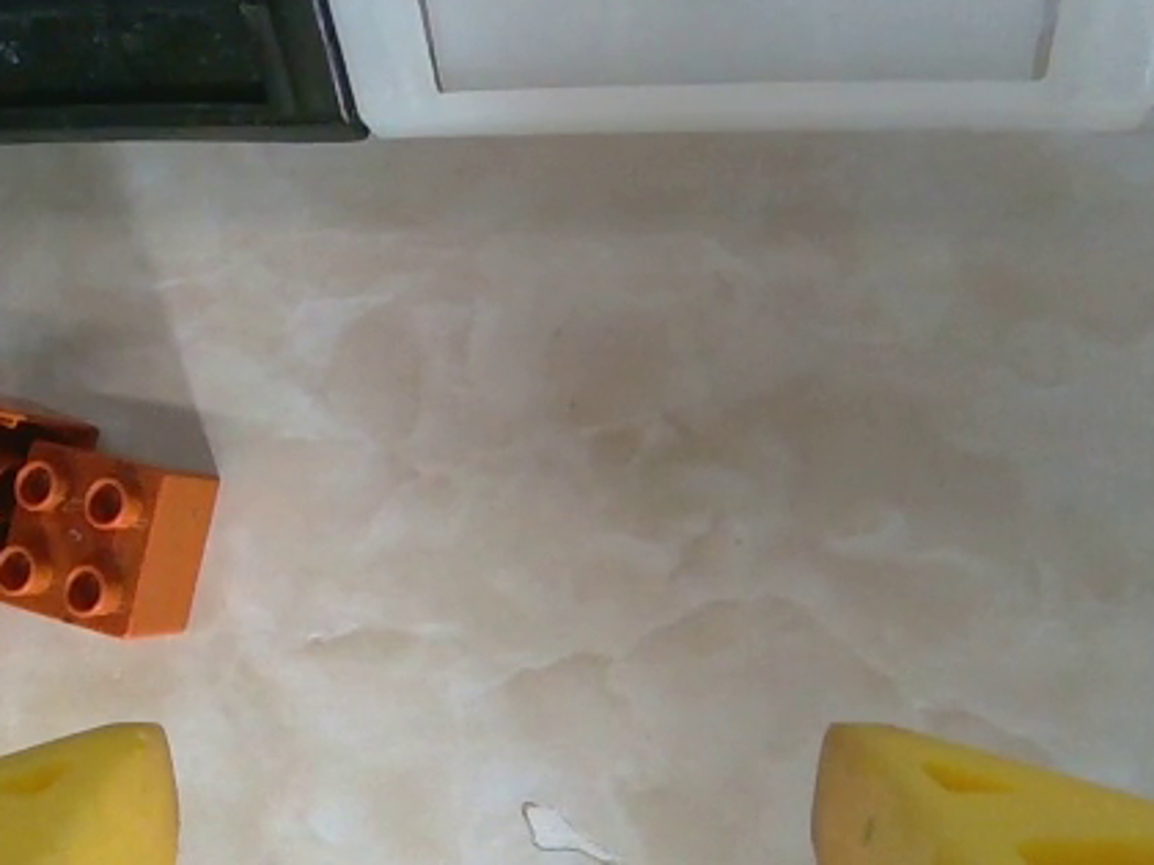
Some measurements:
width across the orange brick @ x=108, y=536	3.5 centimeters
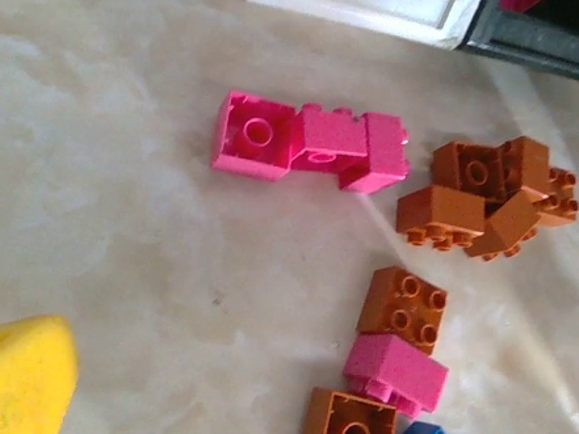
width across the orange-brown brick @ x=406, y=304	3.6 centimeters
